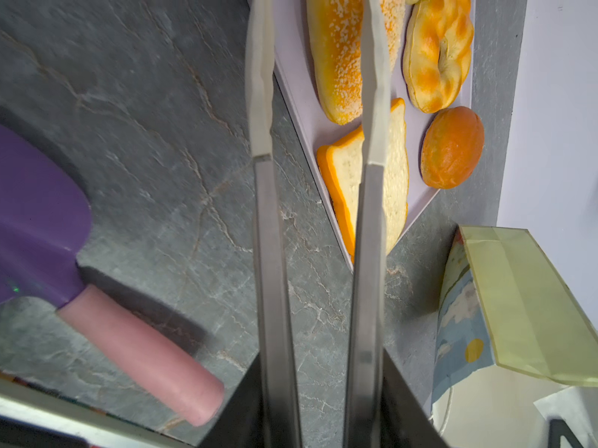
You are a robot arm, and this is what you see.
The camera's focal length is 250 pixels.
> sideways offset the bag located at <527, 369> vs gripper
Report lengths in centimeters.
From here, 21.3 cm right.
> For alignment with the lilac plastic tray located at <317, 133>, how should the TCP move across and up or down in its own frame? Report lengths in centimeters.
Move 0.4 cm right and 5.7 cm up.
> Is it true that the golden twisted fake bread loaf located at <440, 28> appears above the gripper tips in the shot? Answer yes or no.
Yes.
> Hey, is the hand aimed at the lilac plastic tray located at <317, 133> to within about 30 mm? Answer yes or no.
No
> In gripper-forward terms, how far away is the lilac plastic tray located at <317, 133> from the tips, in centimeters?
Still 14.2 cm.
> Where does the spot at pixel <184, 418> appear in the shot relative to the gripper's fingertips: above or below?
The spot at pixel <184, 418> appears below the gripper's fingertips in the shot.
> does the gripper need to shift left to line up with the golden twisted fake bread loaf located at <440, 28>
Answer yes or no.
No
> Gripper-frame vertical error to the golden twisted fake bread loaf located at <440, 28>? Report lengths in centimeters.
It's 12.9 cm up.
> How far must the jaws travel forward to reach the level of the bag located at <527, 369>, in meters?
0.099 m forward.
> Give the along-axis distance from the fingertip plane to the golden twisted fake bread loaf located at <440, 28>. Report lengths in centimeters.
That'd be 20.6 cm.
